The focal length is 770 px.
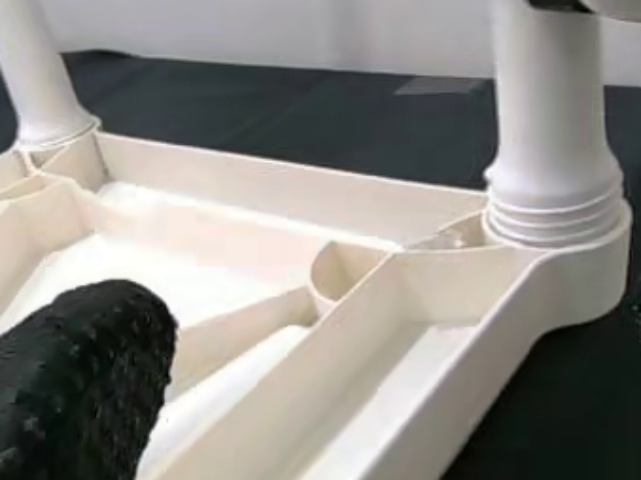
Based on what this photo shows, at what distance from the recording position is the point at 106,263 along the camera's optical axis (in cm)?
39.9

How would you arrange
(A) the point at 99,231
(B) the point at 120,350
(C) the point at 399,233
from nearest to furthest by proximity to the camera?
1. (B) the point at 120,350
2. (C) the point at 399,233
3. (A) the point at 99,231

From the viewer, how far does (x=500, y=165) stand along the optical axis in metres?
0.282

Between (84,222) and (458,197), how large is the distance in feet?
0.707

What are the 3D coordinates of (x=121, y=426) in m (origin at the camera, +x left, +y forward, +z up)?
(0.021, 0.085, -0.020)

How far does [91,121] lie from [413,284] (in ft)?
0.939

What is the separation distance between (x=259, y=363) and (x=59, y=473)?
209 millimetres

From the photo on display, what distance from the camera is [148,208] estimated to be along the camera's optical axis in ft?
1.311

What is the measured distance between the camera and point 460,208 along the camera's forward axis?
12.55 inches

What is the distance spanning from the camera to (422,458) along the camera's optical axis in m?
0.225

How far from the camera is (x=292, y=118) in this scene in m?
0.560

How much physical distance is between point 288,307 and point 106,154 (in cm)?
23.1

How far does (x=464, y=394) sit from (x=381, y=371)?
1.77 inches

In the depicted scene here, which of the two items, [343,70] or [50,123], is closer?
[50,123]

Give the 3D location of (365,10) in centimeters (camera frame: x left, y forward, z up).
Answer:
(-3.5, 59.1, 17.5)

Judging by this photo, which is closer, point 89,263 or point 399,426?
point 399,426

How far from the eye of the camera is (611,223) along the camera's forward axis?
0.276m

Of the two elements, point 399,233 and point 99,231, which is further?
point 99,231

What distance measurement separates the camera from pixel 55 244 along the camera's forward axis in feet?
1.376

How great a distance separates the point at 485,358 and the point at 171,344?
163 millimetres

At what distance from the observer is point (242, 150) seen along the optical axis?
0.512 m

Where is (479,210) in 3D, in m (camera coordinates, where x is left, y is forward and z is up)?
(-0.063, 0.306, 0.012)

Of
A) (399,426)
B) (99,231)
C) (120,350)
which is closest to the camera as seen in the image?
(120,350)
